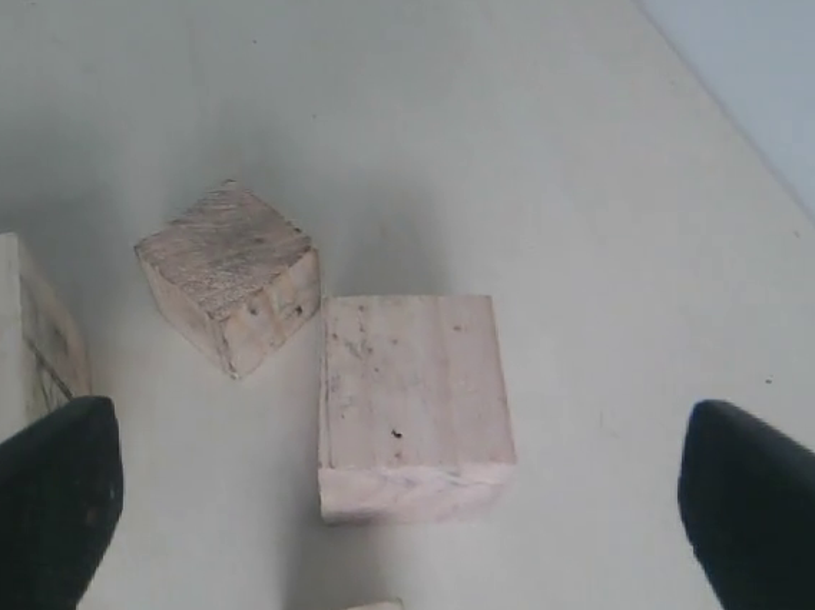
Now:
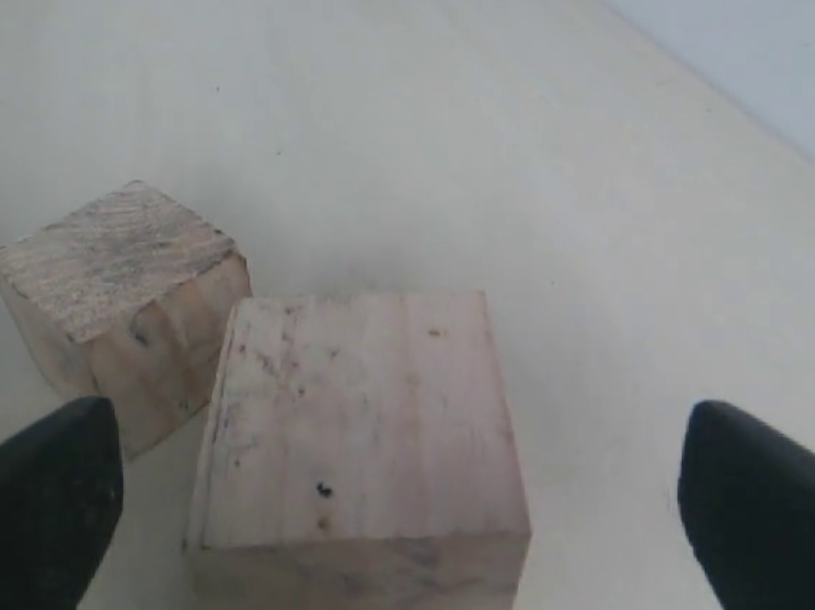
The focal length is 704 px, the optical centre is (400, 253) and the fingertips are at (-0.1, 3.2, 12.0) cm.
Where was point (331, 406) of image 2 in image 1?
[395, 380]
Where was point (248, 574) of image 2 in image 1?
[353, 479]
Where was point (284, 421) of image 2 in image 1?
[367, 389]
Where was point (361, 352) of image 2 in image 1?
[411, 342]
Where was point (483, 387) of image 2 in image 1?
[489, 368]
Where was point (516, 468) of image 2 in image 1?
[508, 423]
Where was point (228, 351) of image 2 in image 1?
[325, 337]
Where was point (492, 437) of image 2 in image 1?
[494, 402]
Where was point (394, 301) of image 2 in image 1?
[430, 302]
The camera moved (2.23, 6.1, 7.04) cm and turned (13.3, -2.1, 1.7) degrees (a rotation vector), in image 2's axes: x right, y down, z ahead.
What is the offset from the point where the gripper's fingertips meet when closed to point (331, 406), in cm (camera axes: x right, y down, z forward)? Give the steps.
In image 1: (395, 380)
Lens distortion: small
Corrected for the turn = (395, 380) rotated by (-13.3, 2.1, -1.7) degrees = (428, 559)
Shift in y = 559 - 406 = 153 px
Pixels from centre = 559 - 253 = 306 px
Depth = (focal length * move down - pixels from centre * move ahead) / shift = (704 * 6.1 - 306 * 7.04) / 153 = (4294.4 - 2154.24) / 153 = 2140.16 / 153 = 14.0 cm
Right of the camera = (x - centre x) * depth / focal length = (331 - 400) * 14.0 / 704 = -1.4 cm
Down from the camera = (y - centre y) * depth / focal length = (406 - 253) * 14.0 / 704 = 3.0 cm
Offset = (right, down, depth) - fingertips = (-1.4, 3.0, 14.0) - (-0.1, 3.2, 12.0) = (-1.3, -0.2, 2.0) cm
Between the fingers? no
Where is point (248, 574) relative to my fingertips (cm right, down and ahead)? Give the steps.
In image 1: (353, 479)
Lens distortion: small
Corrected for the turn = (353, 479) rotated by (-13.3, 2.1, -1.7) degrees = (385, 678)
Shift in x = 385 - 248 = 137 px
Pixels from centre = 385 - 400 = -15 px
Depth = (focal length * move right - pixels from centre * move ahead) / shift = (704 * 2.23 - (-15) * 7.04) / 137 = (1569.92 - (-105.6)) / 137 = 1675.52 / 137 = 12.2 cm
Right of the camera = (x - centre x) * depth / focal length = (248 - 400) * 12.2 / 704 = -2.6 cm
Down from the camera = (y - centre y) * depth / focal length = (574 - 253) * 12.2 / 704 = 5.6 cm
Offset = (right, down, depth) - fingertips = (-2.6, 5.6, 12.2) - (-0.1, 3.2, 12.0) = (-2.5, 2.4, 0.2) cm
Between the fingers? no
